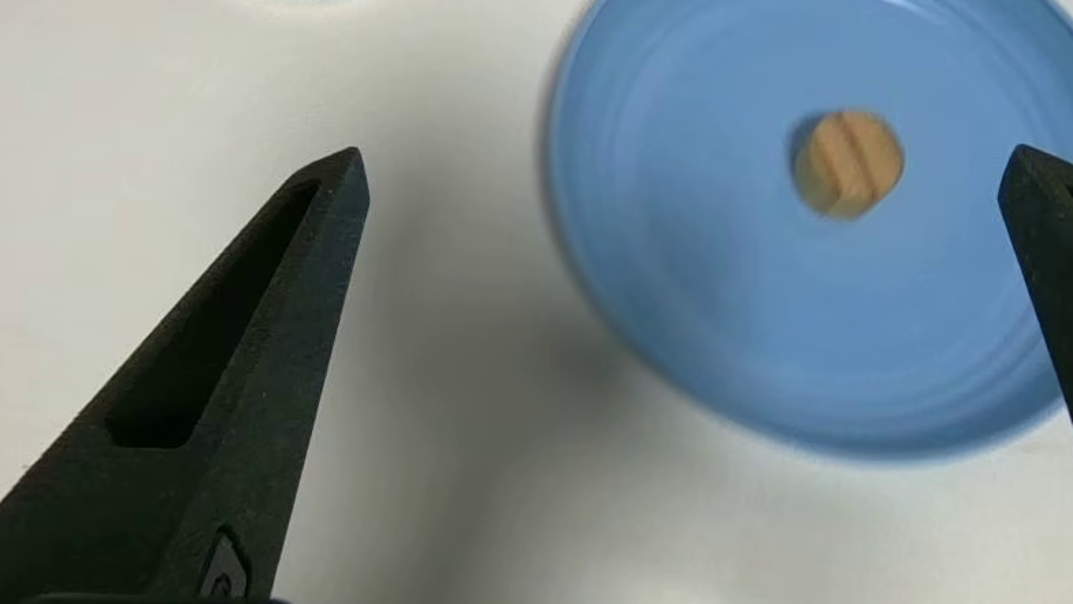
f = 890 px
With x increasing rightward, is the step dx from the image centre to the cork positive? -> Yes.
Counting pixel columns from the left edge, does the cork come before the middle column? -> No.
